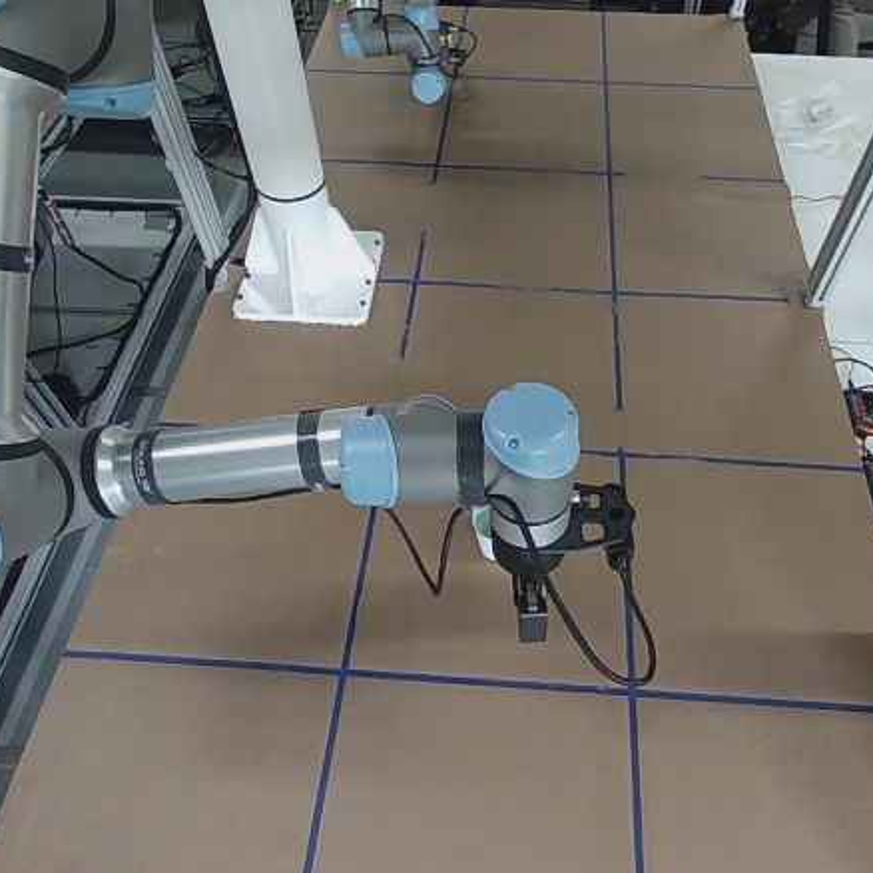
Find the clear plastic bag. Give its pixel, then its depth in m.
(818, 124), 1.948 m
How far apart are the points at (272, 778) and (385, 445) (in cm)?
58.0
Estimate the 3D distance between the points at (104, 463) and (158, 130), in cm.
76.7
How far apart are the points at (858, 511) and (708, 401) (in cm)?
30.2
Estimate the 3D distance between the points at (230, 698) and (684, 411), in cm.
86.3
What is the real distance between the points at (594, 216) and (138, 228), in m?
1.911
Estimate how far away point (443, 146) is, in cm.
176.4
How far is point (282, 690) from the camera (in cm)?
100.8
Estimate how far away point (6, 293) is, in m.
0.580
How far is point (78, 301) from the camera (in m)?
2.487
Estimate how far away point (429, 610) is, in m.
1.075
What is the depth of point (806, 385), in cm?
132.0
